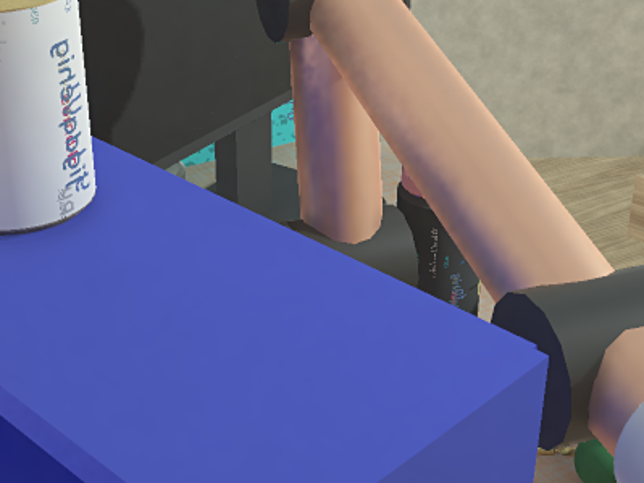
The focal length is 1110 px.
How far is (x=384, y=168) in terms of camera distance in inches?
46.35

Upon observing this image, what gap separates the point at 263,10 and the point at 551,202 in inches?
10.60

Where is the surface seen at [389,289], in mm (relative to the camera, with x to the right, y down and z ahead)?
(28, 20, 466)

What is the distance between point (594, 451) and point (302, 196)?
256 millimetres

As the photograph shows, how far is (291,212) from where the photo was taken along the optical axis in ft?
3.500

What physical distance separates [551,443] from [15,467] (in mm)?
381

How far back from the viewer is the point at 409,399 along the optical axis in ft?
1.313

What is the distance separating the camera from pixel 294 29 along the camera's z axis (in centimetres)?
70.9

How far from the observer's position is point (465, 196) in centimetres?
58.0

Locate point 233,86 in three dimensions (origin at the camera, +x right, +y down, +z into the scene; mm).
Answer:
(-76, -133, 951)

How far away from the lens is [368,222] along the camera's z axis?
765 mm

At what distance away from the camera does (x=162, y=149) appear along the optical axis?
892 millimetres

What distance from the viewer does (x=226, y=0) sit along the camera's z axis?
0.910 m

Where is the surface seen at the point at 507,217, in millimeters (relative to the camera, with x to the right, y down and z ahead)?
(93, -12, 562)

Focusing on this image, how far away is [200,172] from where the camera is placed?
1167 mm
